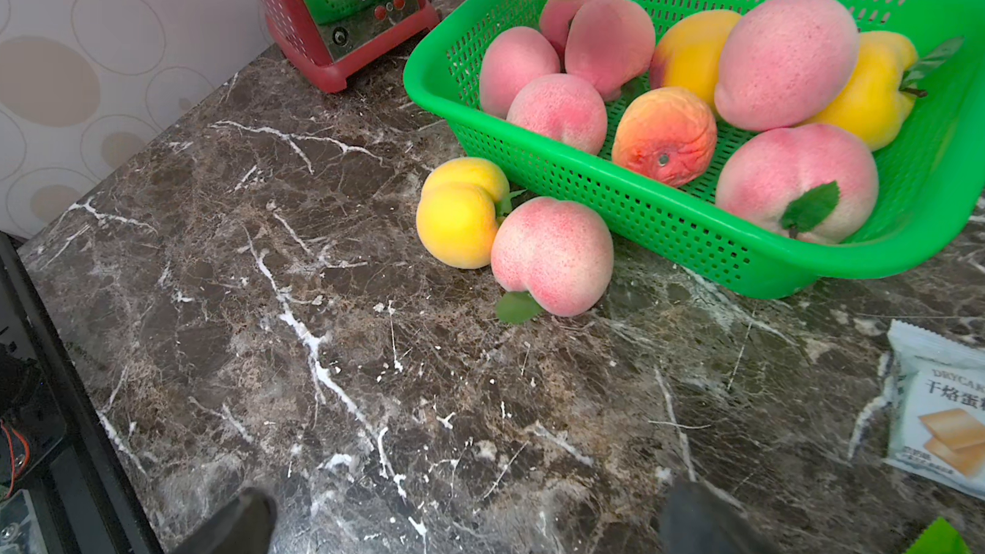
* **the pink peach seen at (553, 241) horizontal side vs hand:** right
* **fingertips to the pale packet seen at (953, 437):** 27.9 cm
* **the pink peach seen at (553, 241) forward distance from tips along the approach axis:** 17.7 cm
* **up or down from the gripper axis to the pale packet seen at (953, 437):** down
